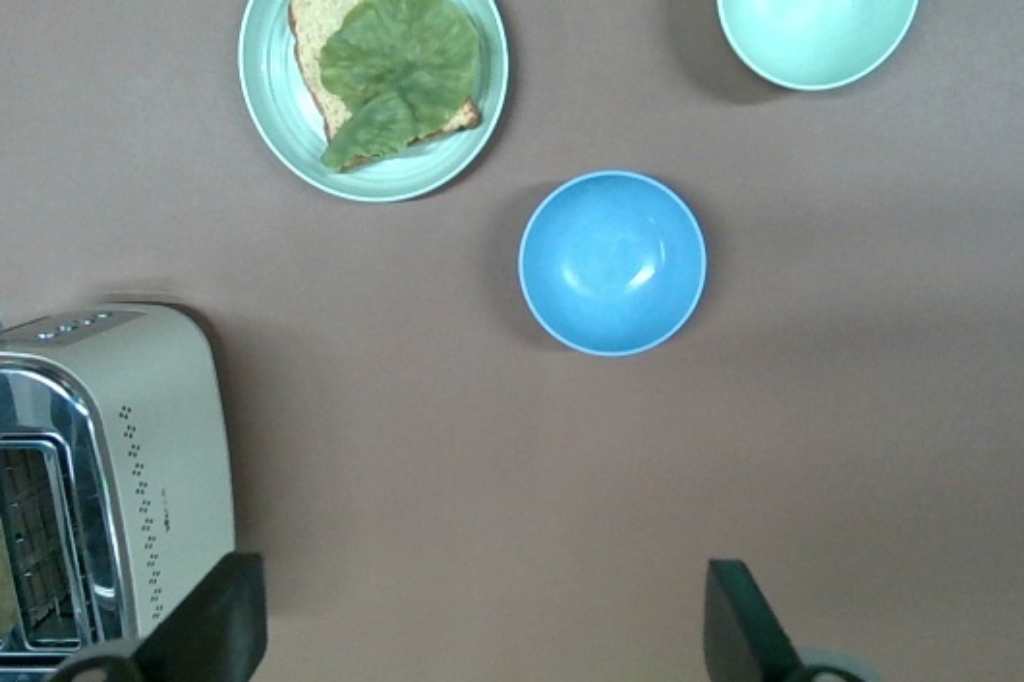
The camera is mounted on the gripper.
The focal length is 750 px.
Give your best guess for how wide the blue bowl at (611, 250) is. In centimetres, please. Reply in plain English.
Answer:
Around 13.6cm, I'd say.
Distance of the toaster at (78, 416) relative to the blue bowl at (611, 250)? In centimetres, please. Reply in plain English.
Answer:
Roughly 38.2cm in a straight line.
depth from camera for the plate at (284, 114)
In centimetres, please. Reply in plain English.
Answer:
Approximately 56.6cm.
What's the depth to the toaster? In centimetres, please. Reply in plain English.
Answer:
Its depth is about 45.2cm.
